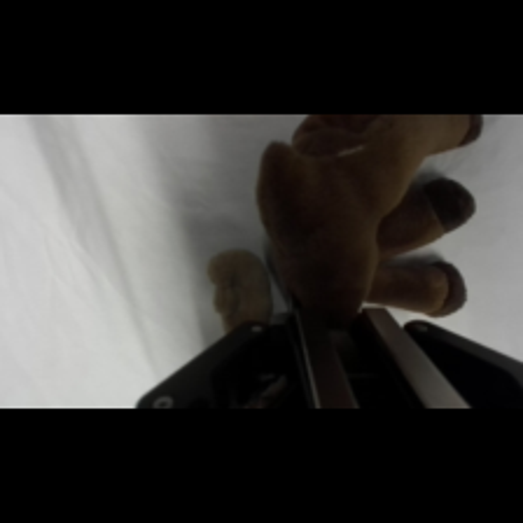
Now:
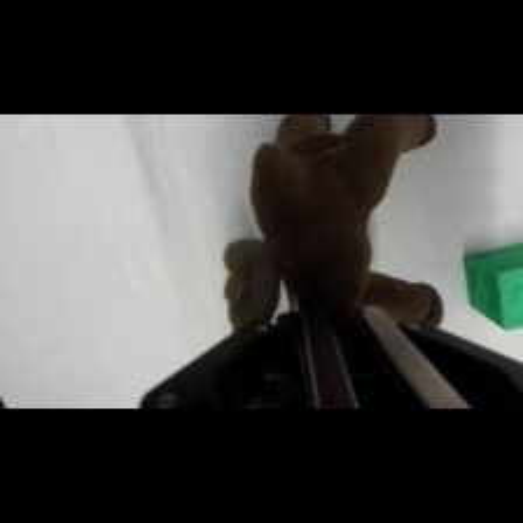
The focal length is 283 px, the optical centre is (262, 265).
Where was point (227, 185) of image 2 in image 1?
[176, 304]
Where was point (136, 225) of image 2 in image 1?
[36, 368]
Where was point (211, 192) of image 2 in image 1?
[151, 315]
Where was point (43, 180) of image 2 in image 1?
out of view
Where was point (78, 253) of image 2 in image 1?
out of view
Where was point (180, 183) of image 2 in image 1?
[102, 304]
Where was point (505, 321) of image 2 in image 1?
out of view
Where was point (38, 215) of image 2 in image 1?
out of view
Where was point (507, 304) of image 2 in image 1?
out of view
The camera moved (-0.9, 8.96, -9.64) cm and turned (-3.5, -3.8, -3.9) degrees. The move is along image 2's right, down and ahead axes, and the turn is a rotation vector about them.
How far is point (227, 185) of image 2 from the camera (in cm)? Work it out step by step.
Same point in image 1: (176, 304)
Lens distortion: small
Without the rotation = (176, 304) rotated by (3.5, 3.8, 3.9) degrees = (195, 281)
Shift in y = 281 − 185 = 96 px
Pixels from centre = 281 − 265 = 16 px
Depth = (focal length × move down − pixels from centre × move ahead) ÷ shift = (283 × 8.96 − 16 × (-9.64)) ÷ 96 = (2535.68 − (-154.24)) ÷ 96 = 2689.92 ÷ 96 = 28.0 cm
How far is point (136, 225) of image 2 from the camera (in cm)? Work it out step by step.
Same point in image 1: (36, 368)
Lens distortion: small
Without the rotation = (36, 368) rotated by (3.5, 3.8, 3.9) degrees = (63, 331)
Shift in y = 331 − 225 = 106 px
Pixels from centre = 331 − 265 = 66 px
Depth = (focal length × move down − pixels from centre × move ahead) ÷ shift = (283 × 8.96 − 66 × (-9.64)) ÷ 106 = (2535.68 − (-636.24)) ÷ 106 = 3171.92 ÷ 106 = 29.9 cm
